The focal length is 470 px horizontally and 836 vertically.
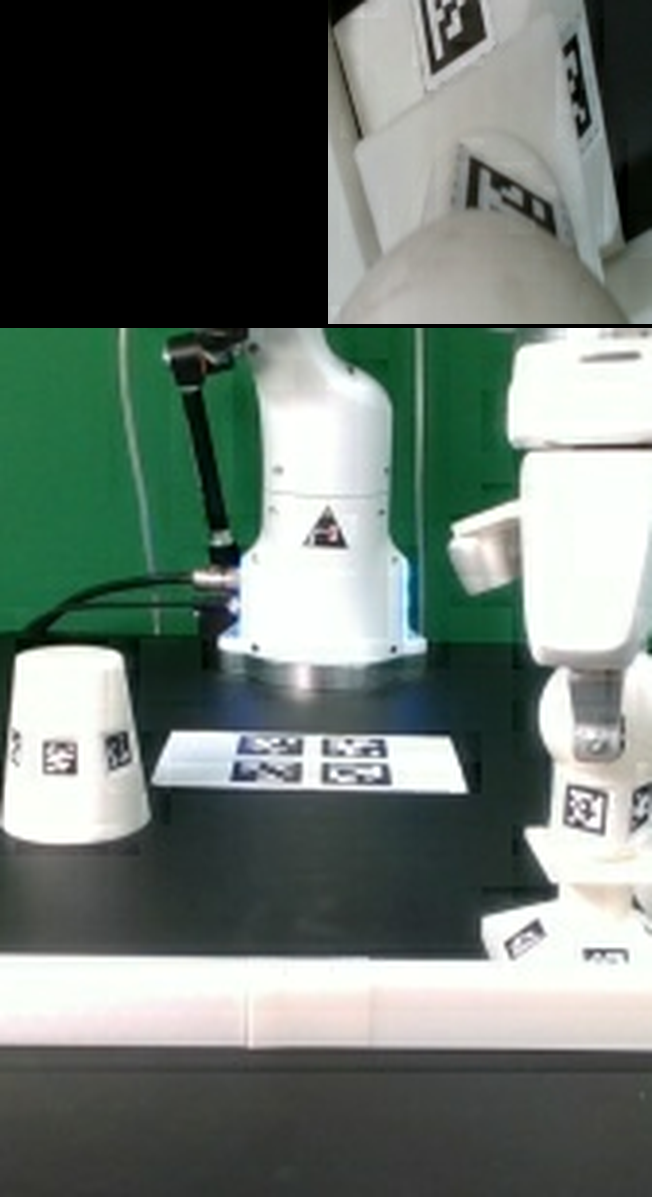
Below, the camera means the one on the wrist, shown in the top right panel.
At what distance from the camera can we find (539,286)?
2.64 inches

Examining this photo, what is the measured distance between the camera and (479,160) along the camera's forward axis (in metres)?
0.112

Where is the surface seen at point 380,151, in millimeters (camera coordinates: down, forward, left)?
(-2, 125, 29)

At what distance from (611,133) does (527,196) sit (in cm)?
9.0

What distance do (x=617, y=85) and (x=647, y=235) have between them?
0.118ft

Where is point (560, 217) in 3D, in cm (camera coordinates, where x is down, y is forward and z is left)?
(0.7, 11.0, -1.6)

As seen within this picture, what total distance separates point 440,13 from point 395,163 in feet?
0.169

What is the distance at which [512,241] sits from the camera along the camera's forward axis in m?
0.068

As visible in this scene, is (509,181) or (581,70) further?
(581,70)

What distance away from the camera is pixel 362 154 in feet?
0.412

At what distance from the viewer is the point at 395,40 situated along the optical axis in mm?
171

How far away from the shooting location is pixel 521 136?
12.4 cm

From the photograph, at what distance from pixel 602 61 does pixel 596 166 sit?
0.023 m

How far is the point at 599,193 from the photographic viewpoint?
0.180 meters

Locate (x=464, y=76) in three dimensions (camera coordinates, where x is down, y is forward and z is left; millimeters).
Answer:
(-12, 122, 7)

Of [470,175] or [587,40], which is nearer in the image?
[470,175]

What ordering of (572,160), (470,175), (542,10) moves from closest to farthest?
(470,175), (572,160), (542,10)

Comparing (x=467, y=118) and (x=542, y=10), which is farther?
(x=542, y=10)

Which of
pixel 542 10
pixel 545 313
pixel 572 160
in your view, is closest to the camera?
pixel 545 313

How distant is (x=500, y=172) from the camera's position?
0.366 feet

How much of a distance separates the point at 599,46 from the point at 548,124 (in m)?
0.067

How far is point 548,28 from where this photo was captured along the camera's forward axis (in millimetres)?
121
